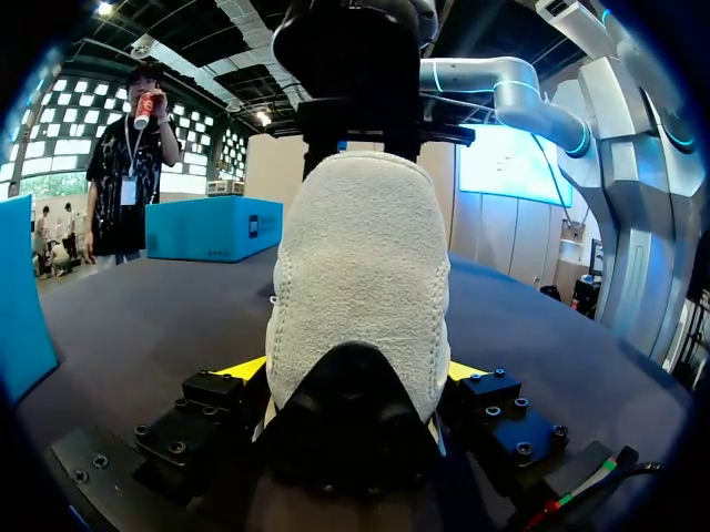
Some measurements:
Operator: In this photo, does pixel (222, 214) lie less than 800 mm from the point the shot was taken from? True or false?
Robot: True.
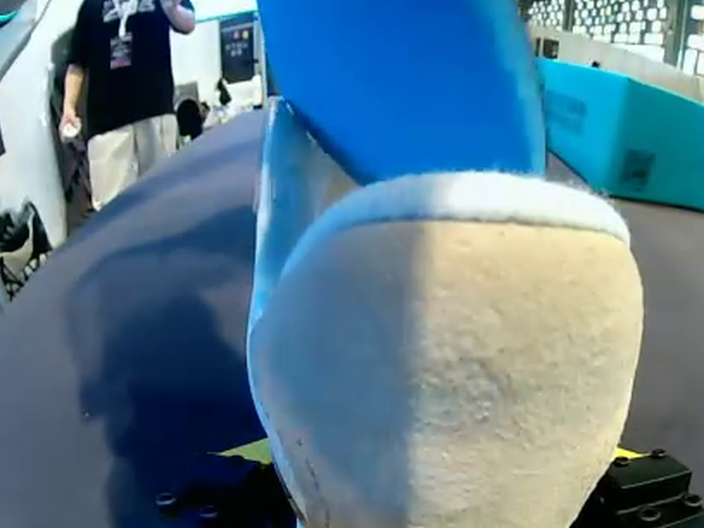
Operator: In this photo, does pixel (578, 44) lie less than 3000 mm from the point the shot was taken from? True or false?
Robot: False.
